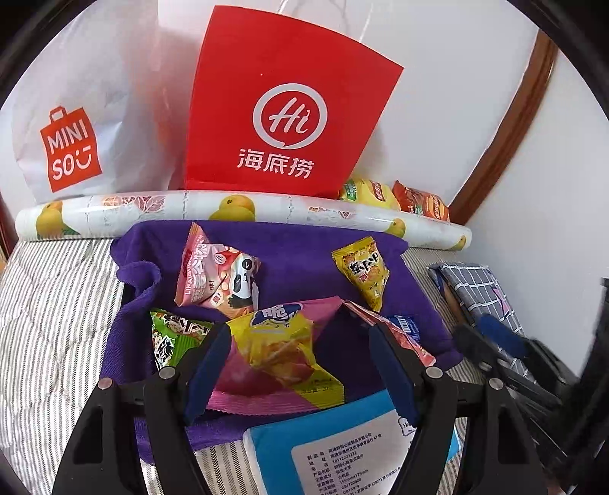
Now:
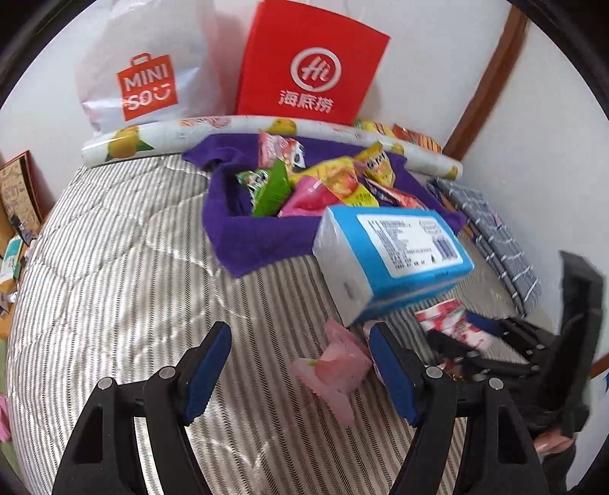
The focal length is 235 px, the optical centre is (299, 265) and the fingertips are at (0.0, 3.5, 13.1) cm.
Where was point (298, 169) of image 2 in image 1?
[238, 301]
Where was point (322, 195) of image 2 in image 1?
[254, 382]
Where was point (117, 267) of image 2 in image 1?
[41, 414]
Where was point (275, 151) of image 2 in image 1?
[205, 273]
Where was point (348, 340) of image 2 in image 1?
out of view
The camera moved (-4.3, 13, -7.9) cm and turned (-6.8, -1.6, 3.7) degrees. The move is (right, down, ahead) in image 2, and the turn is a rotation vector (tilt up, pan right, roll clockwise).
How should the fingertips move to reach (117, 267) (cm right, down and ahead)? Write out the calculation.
In image 1: (41, 414)
Lens distortion: too large to triangulate
Depth by eye ≈ 16.9 cm
Right of the camera ≈ -16.8 cm
Down from the camera ≈ 0.2 cm
Offset = (right, down, depth) - fingertips = (-16.8, 0.2, 16.9) - (0.0, 3.5, 13.1) = (-16.8, -3.3, 3.8) cm
Is that point where the fingertips would close? no
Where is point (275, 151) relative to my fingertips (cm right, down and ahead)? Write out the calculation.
In image 1: (205, 273)
Lens distortion: too large to triangulate
Depth by eye ≈ 26.4 cm
Right of the camera ≈ -2.9 cm
Down from the camera ≈ -14.1 cm
Offset = (right, down, depth) - fingertips = (-2.9, -14.1, 26.4) - (0.0, 3.5, 13.1) = (-2.9, -17.6, 13.3) cm
Is that point where the fingertips would close? no
